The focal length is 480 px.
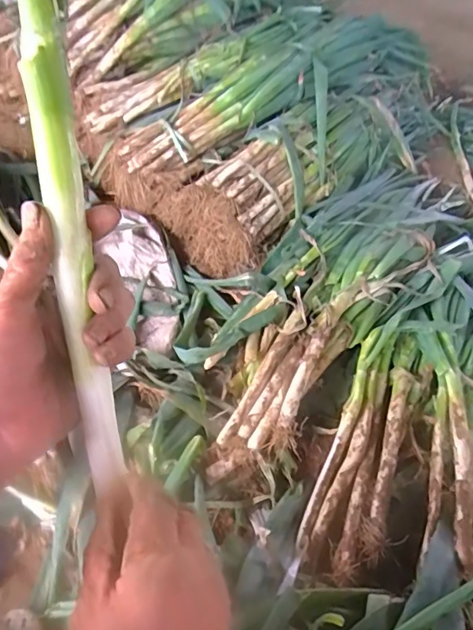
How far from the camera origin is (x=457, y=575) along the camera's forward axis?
625mm

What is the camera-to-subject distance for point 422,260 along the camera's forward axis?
108.8 cm

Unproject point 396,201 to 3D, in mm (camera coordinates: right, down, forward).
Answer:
(444, -314, 1319)

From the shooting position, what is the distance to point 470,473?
747 millimetres

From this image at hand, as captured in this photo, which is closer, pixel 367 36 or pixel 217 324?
pixel 217 324

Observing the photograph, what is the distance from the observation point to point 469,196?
1473 mm

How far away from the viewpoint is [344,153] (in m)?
1.365

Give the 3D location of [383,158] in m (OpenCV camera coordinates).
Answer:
(0.449, -0.477, 1.450)

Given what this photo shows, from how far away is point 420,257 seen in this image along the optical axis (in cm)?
109.2

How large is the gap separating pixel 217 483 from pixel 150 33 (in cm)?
135.6

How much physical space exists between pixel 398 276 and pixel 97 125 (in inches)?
39.21

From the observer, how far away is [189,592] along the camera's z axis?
204 mm

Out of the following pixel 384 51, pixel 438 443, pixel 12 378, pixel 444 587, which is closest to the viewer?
pixel 12 378

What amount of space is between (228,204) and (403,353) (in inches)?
21.88

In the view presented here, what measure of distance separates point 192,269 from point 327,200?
448 millimetres

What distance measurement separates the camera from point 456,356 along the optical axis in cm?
92.3

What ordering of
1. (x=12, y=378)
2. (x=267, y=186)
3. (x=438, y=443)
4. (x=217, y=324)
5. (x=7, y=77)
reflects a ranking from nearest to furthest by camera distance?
(x=12, y=378), (x=438, y=443), (x=217, y=324), (x=267, y=186), (x=7, y=77)

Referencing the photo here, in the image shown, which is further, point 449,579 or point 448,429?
point 448,429

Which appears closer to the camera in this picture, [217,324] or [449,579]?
[449,579]

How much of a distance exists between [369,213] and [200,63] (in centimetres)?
66.5

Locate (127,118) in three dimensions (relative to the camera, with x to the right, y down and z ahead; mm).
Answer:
(-328, -594, 1432)

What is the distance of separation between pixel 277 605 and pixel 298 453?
13.34 inches

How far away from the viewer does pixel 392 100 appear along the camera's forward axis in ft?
5.065
